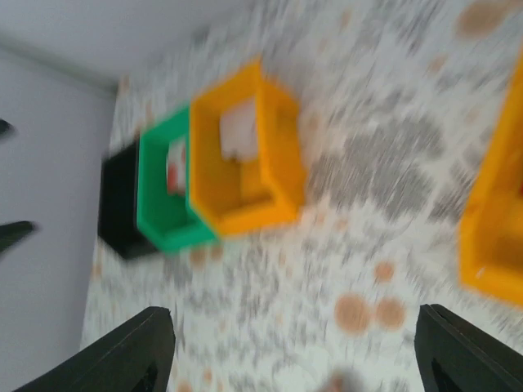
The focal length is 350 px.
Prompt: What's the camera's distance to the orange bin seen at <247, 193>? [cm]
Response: 46.5

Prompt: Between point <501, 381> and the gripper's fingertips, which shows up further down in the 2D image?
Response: point <501, 381>

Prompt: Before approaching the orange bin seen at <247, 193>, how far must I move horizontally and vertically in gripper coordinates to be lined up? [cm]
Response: 6.9 left, 12.2 down

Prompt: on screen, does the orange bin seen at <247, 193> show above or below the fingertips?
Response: above

